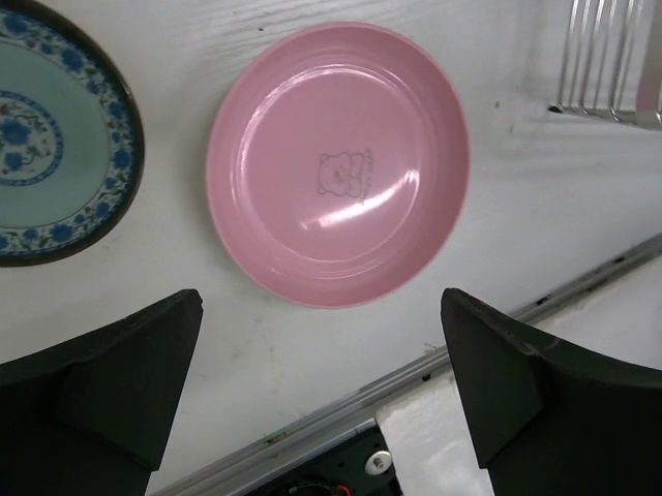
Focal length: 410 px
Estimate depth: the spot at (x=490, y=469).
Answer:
~4.1 inches.
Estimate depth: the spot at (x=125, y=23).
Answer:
~9.6 inches.
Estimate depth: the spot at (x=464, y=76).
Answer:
~12.9 inches.
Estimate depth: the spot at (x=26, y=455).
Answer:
~2.7 inches.
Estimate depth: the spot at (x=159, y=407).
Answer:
~4.6 inches.
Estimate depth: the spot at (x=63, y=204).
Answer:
~9.9 inches.
